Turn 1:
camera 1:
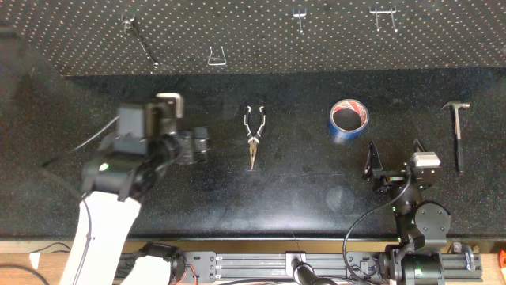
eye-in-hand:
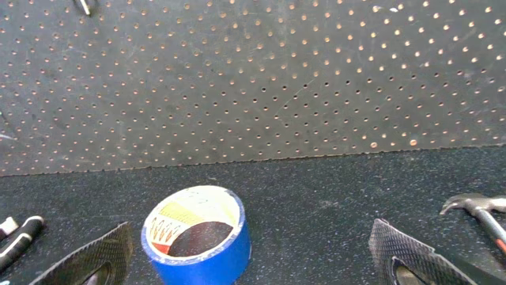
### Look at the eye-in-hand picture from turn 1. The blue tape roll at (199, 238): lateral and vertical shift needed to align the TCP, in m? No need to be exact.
0.06 metres to the left / 0.14 metres down

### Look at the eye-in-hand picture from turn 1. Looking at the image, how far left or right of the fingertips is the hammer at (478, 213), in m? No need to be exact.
0.22 metres to the right

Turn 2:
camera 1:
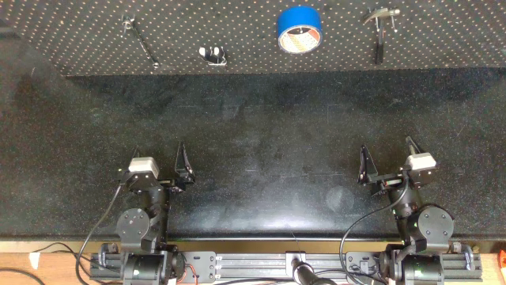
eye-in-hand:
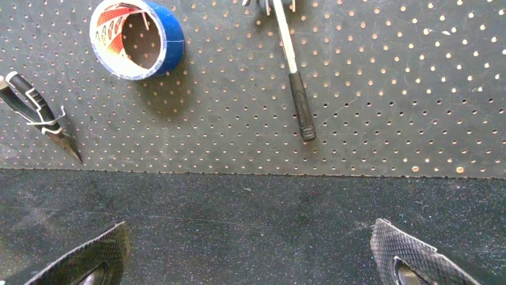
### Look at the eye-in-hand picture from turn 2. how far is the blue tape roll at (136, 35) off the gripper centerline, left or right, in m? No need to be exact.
0.15 metres to the left

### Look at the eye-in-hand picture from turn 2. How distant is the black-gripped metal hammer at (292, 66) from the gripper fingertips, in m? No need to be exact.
0.24 metres

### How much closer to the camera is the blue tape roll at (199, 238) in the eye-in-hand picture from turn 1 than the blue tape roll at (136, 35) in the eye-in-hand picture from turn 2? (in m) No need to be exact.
0.06 metres

